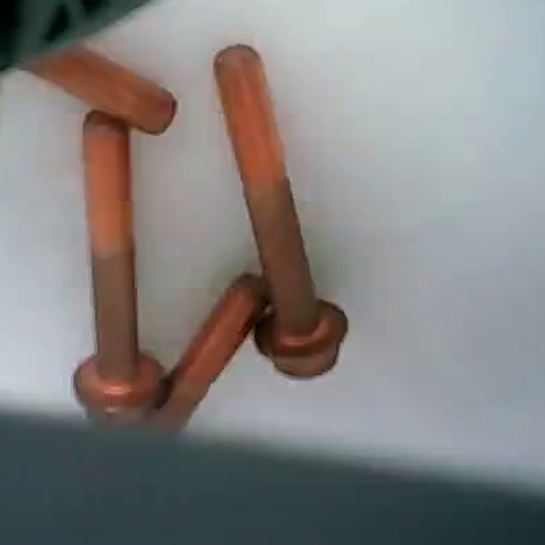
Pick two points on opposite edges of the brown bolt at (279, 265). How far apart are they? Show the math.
Actual span ≈ 7.1 cm
Endpoints: (215, 66), (315, 374)
Span in the image = √((315 - 215)² + (374 - 66)²) = 324 px
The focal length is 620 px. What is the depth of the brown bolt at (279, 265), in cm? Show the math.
Depth = focal length · actual span / span in the image = 620 · 7.1 / 324 = 13.6 cm
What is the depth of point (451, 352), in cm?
16.2
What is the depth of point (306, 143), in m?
0.147
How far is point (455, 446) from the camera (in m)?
0.170
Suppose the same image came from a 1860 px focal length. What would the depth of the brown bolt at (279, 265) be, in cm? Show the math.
Depth = focal length · actual span / span in the image = 1860 · 7.1 / 324 = 40.8 cm
